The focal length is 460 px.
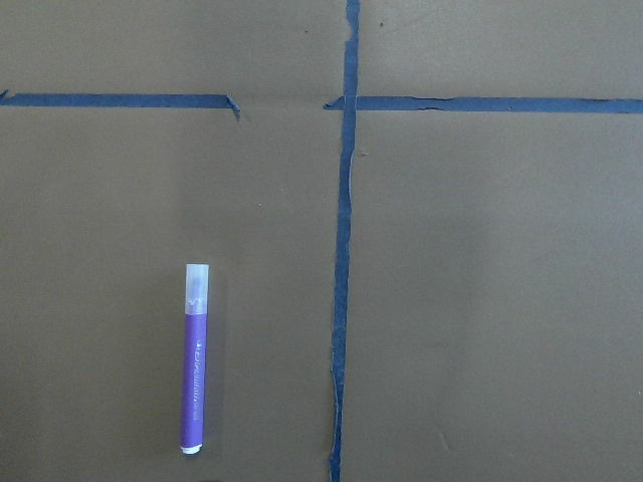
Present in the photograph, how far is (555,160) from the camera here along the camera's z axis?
1.066ft

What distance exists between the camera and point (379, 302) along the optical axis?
13.02 inches

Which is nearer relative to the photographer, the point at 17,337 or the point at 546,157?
the point at 546,157

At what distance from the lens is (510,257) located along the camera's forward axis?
0.33 metres

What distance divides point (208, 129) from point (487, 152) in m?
0.20

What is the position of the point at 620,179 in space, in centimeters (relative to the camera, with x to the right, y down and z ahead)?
(20.6, -4.2, 32.1)

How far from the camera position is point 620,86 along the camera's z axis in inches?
12.73

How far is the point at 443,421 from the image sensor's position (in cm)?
32.4

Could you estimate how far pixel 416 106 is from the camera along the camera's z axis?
0.33 m

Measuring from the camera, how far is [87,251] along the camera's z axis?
1.143ft

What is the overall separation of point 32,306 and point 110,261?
0.07 m

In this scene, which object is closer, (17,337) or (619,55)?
(619,55)

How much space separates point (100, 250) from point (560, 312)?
1.095 feet

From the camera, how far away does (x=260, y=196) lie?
34.0 centimetres

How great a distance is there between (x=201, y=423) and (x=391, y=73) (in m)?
0.28

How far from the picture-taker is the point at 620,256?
0.32 m

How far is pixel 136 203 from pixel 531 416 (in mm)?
322

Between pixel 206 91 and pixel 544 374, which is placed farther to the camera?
pixel 206 91

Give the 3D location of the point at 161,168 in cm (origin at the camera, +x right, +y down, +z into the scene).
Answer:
(-12.0, -5.3, 34.6)

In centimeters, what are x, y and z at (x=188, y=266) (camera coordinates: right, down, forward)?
(-9.6, 1.9, 33.3)

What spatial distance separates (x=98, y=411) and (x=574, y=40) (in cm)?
43.5
